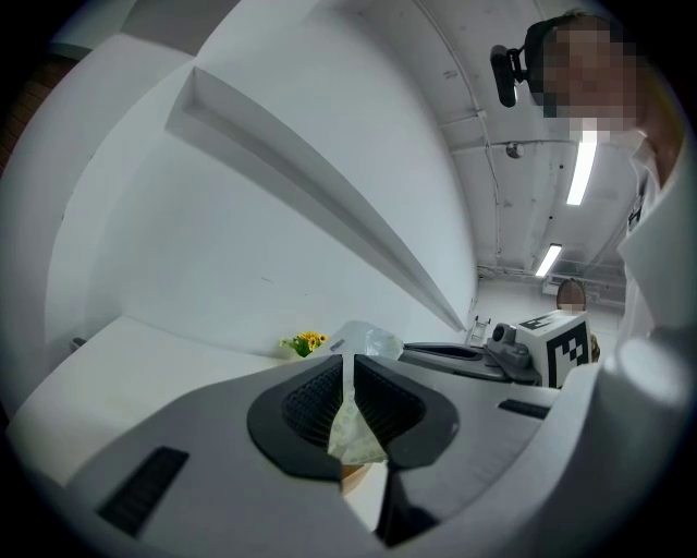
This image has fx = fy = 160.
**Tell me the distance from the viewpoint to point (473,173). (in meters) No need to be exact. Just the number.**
1.66

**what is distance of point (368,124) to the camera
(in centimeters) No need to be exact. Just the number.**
58

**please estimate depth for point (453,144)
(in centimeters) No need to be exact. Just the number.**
141

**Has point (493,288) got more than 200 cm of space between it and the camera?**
Yes.

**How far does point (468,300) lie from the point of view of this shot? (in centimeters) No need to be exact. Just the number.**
302

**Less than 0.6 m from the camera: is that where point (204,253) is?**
Yes.

